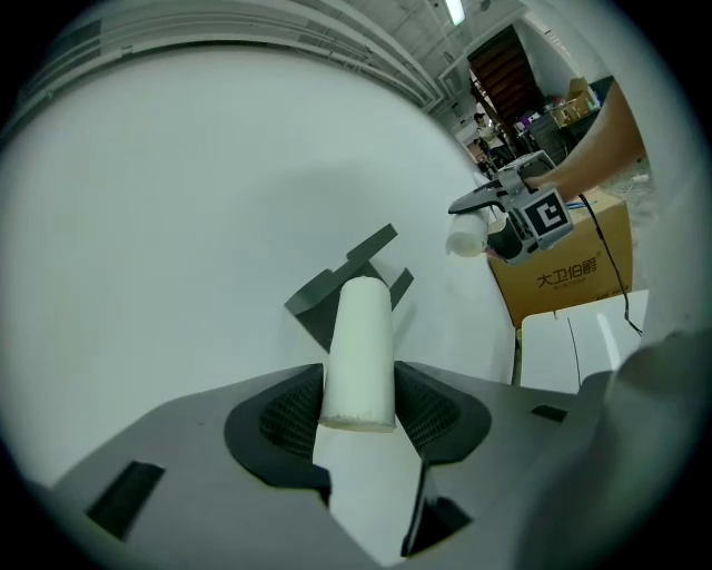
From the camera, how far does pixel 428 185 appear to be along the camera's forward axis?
61.8 centimetres

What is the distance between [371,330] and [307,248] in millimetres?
198

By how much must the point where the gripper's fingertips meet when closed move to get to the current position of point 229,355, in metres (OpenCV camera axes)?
(-0.161, 0.035, 0.055)

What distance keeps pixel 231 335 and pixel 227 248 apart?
0.375ft

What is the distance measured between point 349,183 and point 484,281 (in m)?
0.745

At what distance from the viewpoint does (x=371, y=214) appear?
35.7 cm

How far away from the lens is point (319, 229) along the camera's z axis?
0.276m

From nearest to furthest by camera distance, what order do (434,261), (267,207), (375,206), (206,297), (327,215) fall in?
(206,297)
(267,207)
(327,215)
(375,206)
(434,261)

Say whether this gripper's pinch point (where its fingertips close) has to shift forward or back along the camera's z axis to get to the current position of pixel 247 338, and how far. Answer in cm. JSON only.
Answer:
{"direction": "forward", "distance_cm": 7.1}

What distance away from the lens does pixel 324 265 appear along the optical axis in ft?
0.870

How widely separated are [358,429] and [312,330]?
16.8 cm

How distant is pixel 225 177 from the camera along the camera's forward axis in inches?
8.06

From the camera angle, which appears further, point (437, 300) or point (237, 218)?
point (437, 300)

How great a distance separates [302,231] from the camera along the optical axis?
0.258 m

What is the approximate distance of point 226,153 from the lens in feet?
0.696

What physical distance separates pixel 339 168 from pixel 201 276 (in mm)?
350

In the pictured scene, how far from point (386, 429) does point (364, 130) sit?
74.8cm

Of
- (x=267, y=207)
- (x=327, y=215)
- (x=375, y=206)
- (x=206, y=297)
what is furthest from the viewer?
(x=375, y=206)

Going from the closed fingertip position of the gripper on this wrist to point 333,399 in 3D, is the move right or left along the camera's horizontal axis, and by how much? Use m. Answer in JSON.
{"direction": "left", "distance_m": 0.020}

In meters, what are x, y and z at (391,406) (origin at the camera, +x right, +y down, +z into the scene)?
(0.018, 0.066, 0.076)

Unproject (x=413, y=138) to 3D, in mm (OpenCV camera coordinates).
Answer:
(332, -853, 785)

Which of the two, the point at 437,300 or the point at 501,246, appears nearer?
the point at 501,246

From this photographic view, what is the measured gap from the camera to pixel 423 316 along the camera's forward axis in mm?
364

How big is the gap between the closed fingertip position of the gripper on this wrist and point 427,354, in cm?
29.7

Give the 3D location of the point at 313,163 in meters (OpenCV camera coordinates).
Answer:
(-0.094, -0.255, 0.308)

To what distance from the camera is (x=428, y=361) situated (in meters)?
0.339

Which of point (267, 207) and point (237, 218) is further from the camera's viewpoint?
point (267, 207)
